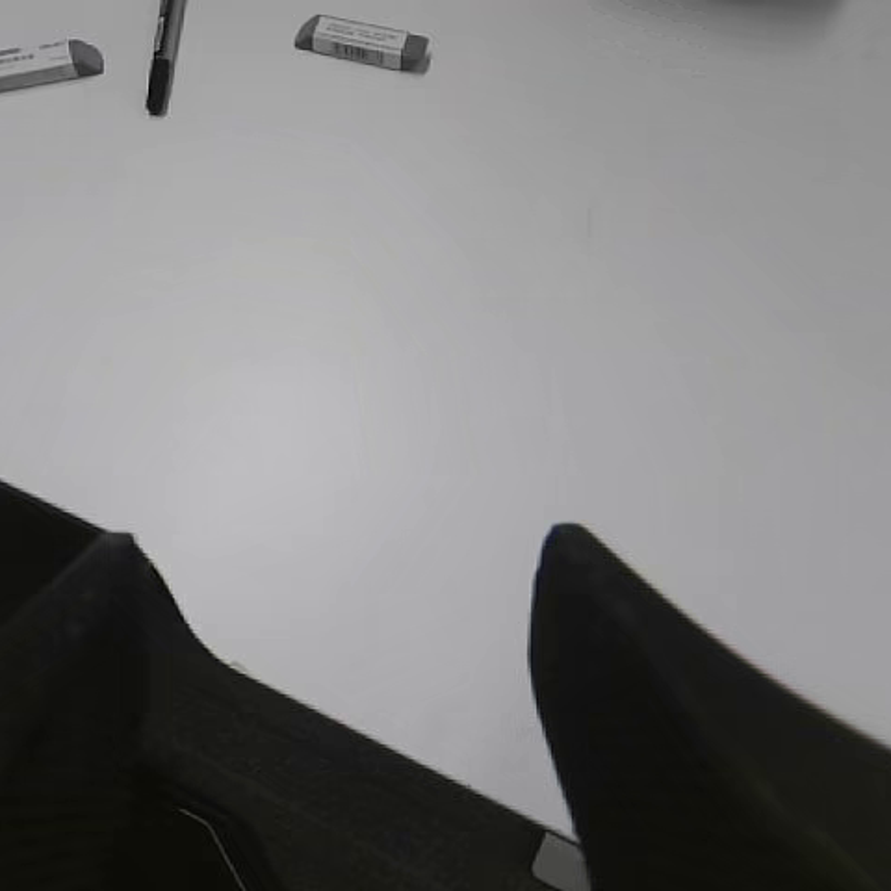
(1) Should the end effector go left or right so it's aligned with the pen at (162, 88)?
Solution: Relative to my fingers, the pen at (162, 88) is on my left.
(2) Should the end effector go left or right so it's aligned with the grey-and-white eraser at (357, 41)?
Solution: Relative to my fingers, the grey-and-white eraser at (357, 41) is on my right.
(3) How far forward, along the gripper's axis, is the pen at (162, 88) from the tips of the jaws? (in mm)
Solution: Ignoring sideways offset, the pen at (162, 88) is ahead of the fingertips along the gripper's pointing direction by 357 mm.
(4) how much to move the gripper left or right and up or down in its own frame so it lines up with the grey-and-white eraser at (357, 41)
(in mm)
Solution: The sideways and vertical offset from the gripper's axis to the grey-and-white eraser at (357, 41) is 13 mm right and 54 mm up.
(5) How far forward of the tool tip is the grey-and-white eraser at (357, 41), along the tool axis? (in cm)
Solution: Counting only the direction the gripper points, the grey-and-white eraser at (357, 41) is ahead of the jaw tips by 36.9 cm.
